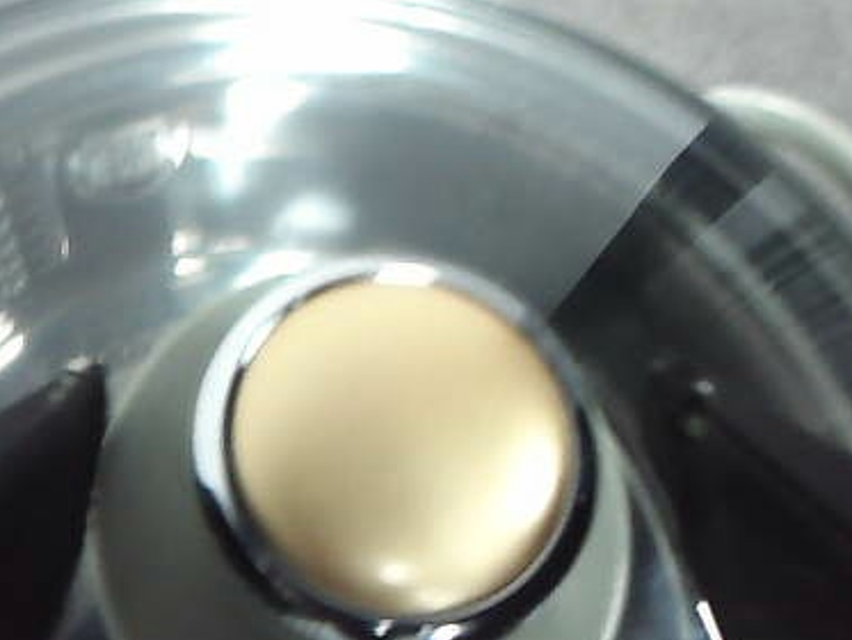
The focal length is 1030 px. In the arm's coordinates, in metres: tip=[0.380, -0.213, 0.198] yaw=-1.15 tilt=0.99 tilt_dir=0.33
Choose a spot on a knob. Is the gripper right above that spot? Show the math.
Knob: at (405, 462)
Going straight down, the gripper lands at: (377, 392)
Gap right in the picture ~ 0.001 m
Gap up in the picture ~ -0.015 m
Picture right, in the arm's axes = (cos(yaw), sin(yaw)) = (cos(-1.15), sin(-1.15)) = (0.408, -0.913)
Picture up, in the arm's axes = (-sin(yaw), cos(yaw)) = (0.913, 0.408)
Move = gap right * picture right + gap up * picture up = 0.001 * (0.408, -0.913) + (-0.015) * (0.913, 0.408) = (-0.013, -0.007) m
Goal = tip + move = (0.380, -0.213) + (-0.013, -0.007) = (0.367, -0.220) m
Distance to move = sqrt((-0.013)**2 + (-0.007)**2) = 0.015 m
Lined up (within 0.02 m)? 0.015 < 0.02, so yes
